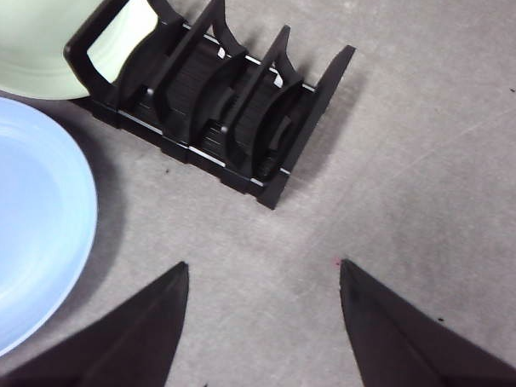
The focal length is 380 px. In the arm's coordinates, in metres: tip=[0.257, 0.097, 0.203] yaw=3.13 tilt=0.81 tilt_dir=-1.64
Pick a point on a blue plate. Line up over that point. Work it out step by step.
Blue plate: at (26, 225)
Where the gripper would land: (248, 322)
Gap right in the image: about -0.166 m
Gap up in the image: about 0.064 m
Image right, in the arm's axes = (cos(yaw), sin(yaw)) = (cos(3.13), sin(3.13)) = (-1.000, 0.012)
Image up, in the arm's axes = (-sin(yaw), cos(yaw)) = (-0.012, -1.000)
Move = gap right * image right + gap up * image up = -0.166 * (-1.000, 0.012) + 0.064 * (-0.012, -1.000) = (0.165, -0.066) m
New position = tip + move = (0.257, 0.097) + (0.165, -0.066) = (0.422, 0.031) m
Length of the move = sqrt(0.165^2 + (-0.066)^2) = 0.178 m
Lined up already (within 0.02 m)? 0.178 >= 0.02, so no
